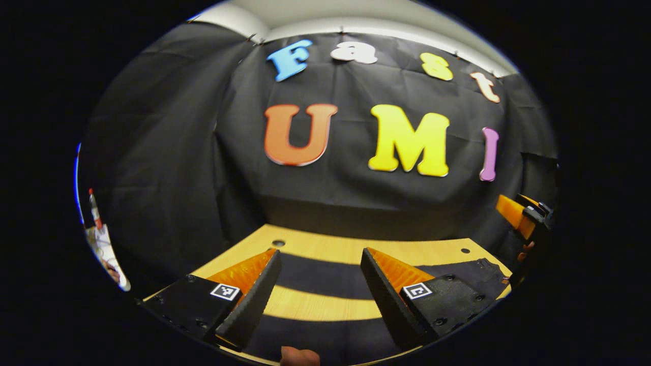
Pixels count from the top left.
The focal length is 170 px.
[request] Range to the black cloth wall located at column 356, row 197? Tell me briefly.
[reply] It's 24.4 inches away.
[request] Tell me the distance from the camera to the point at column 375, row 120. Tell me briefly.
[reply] The depth is 22.2 inches.
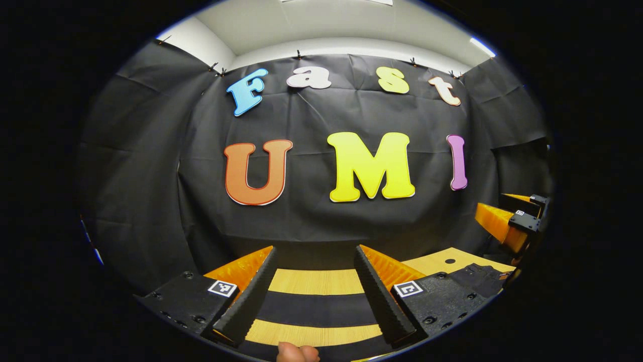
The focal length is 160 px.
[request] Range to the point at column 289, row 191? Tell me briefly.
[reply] It's 22.6 inches away.
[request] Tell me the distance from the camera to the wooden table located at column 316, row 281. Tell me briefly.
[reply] The depth is 18.6 inches.
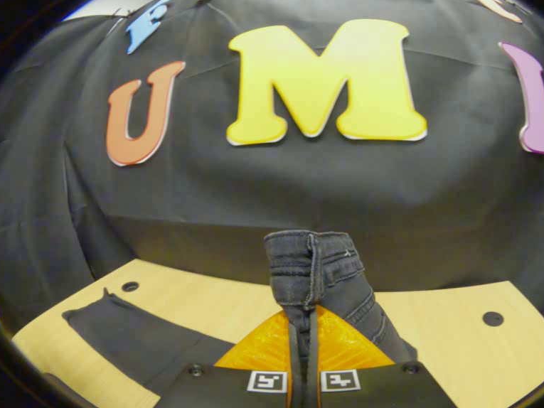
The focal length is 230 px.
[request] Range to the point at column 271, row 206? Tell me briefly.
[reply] It's 20.1 inches away.
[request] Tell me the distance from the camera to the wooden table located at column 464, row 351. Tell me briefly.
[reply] The depth is 7.9 inches.
